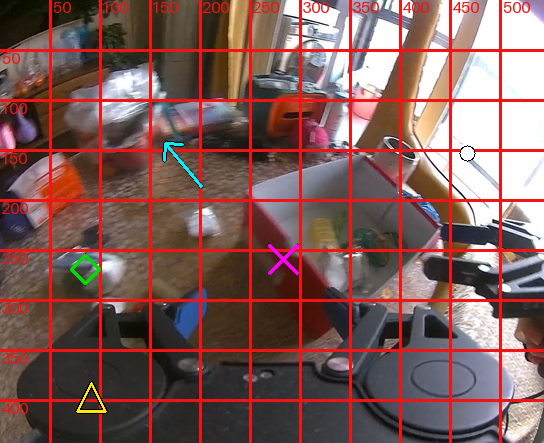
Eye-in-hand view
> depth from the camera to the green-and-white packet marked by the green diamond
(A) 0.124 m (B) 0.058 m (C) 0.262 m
C
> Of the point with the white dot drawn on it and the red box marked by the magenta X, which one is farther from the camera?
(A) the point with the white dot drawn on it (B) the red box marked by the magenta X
A
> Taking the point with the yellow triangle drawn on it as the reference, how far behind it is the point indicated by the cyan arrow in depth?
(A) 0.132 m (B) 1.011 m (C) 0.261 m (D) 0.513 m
D
